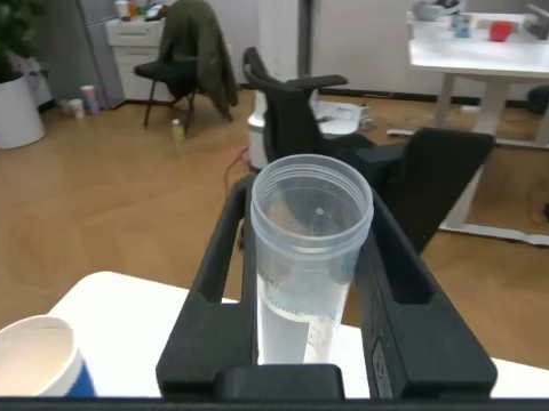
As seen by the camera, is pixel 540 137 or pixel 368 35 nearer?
pixel 540 137

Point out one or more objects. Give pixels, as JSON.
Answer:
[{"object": "clear tube", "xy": [304, 268]}]

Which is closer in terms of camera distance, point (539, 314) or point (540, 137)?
point (539, 314)

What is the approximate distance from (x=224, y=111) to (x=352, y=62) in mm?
1167

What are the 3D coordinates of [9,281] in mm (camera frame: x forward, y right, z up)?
(1426, -1039, -299)

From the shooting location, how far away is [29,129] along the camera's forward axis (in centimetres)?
238.8

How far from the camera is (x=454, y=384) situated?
0.243ft

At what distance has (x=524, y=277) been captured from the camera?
1377 mm

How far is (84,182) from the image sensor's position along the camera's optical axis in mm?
2019

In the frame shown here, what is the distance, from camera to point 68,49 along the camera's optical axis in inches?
103.34

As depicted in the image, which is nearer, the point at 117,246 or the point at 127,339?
the point at 127,339

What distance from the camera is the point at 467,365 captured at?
76 millimetres

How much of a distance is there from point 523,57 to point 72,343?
149.4 cm

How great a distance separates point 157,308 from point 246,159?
1.811m

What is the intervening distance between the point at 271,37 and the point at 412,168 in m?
1.141

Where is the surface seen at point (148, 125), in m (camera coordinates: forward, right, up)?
(2.630, -0.905, 0.578)

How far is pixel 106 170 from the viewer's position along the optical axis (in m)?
2.119

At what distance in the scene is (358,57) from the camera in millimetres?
2920
